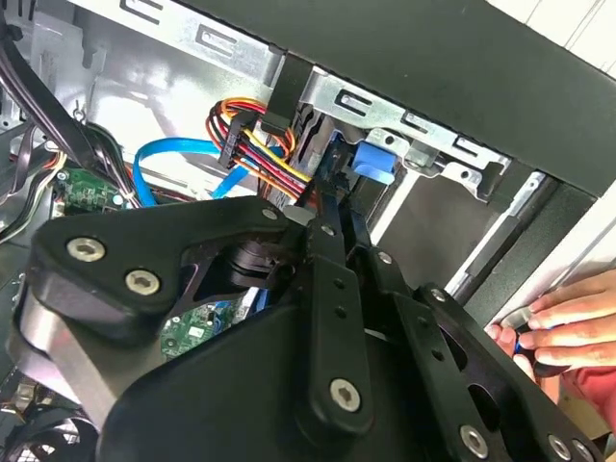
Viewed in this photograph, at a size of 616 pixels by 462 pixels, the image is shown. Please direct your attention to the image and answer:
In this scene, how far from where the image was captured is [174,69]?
27.4 centimetres

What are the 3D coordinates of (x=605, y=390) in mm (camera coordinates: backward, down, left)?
(-607, 259, -482)

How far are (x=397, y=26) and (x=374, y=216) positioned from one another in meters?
0.08

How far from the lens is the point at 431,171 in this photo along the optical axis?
156 mm

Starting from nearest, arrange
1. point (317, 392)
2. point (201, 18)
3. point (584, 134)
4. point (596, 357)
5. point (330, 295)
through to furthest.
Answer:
point (317, 392)
point (330, 295)
point (201, 18)
point (584, 134)
point (596, 357)

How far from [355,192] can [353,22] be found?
68 mm

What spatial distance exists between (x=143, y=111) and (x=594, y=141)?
279 millimetres

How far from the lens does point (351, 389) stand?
2.53 inches

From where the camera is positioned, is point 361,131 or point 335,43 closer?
point 335,43

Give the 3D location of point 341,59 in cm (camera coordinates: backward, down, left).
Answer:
(-11.8, -5.3, -1.1)

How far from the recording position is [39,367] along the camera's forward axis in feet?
0.24

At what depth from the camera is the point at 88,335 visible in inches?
2.56

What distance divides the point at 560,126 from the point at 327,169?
86 millimetres

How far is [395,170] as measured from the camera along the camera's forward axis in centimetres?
15.9

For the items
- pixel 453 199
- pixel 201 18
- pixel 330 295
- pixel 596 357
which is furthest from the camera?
pixel 596 357

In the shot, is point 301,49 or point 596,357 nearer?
point 301,49

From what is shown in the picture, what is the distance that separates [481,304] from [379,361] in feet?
0.35

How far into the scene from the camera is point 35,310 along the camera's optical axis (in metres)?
0.07

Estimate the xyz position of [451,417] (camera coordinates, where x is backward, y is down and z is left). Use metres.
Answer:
(-0.068, 0.034, -0.026)

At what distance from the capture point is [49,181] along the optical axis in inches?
11.34

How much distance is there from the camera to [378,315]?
0.10 m

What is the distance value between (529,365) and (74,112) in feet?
1.49

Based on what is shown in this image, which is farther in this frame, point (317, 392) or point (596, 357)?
point (596, 357)
